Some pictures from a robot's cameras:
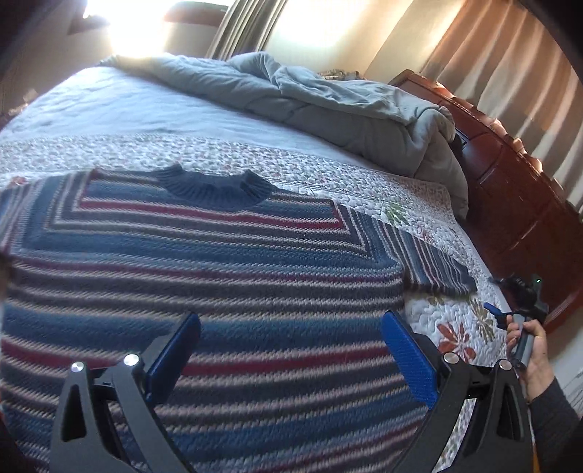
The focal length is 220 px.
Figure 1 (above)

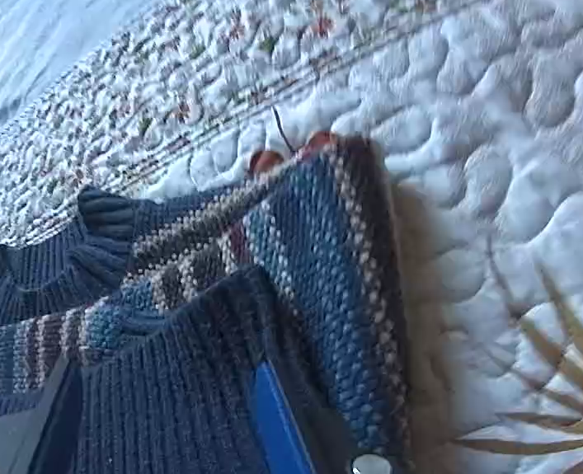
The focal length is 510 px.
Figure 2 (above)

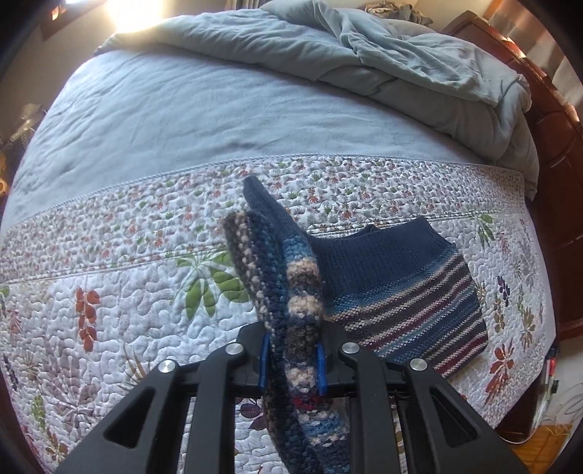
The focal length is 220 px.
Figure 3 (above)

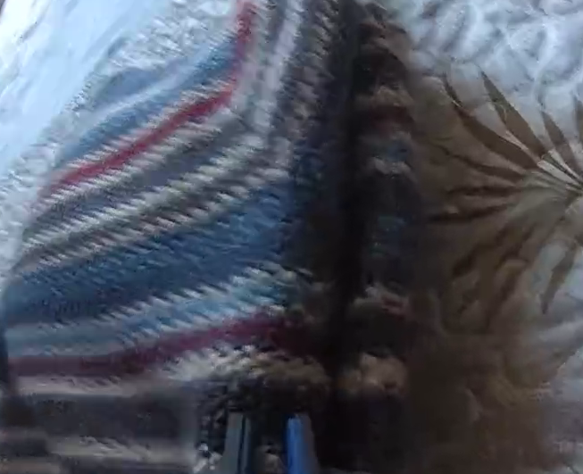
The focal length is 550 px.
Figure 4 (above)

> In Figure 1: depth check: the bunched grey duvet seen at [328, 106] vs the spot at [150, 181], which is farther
The bunched grey duvet seen at [328, 106].
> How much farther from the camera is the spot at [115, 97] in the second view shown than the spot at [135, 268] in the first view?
15.9 centimetres.
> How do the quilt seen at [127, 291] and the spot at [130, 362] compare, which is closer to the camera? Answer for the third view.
The spot at [130, 362].
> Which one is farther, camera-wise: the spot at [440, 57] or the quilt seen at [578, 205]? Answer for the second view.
The spot at [440, 57].
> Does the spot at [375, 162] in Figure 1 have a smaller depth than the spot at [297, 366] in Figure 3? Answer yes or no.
No.
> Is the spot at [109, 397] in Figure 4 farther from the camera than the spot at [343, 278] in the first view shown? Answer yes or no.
No.
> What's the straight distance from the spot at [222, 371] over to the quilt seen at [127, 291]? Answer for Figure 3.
28.4 centimetres.
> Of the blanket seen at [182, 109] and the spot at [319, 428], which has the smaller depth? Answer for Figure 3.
The spot at [319, 428].
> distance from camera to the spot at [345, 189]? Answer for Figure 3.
37.4 centimetres.
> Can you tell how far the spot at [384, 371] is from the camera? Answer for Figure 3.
6.9 centimetres.
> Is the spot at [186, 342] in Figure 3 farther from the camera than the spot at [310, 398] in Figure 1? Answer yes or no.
Yes.
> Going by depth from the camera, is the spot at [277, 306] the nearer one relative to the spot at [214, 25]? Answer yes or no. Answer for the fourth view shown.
Yes.
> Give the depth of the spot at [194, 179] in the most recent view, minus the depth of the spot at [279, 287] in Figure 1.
-5.1 centimetres.
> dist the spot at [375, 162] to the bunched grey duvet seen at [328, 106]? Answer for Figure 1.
25.5 centimetres.
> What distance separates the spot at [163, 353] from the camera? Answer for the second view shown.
20.0 centimetres.
